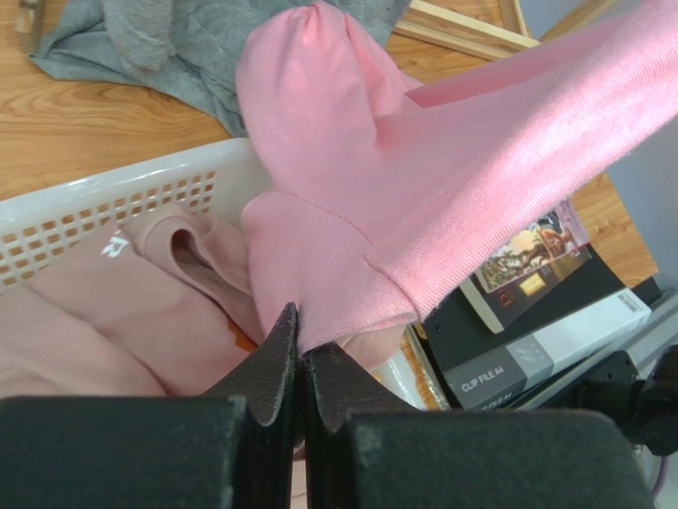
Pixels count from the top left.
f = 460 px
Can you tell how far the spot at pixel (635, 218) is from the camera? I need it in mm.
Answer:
Its depth is about 701 mm.
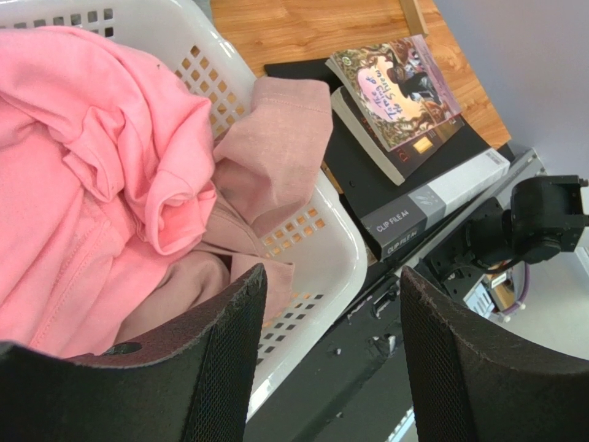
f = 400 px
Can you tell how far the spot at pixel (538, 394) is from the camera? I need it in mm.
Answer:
Its depth is about 45 mm.
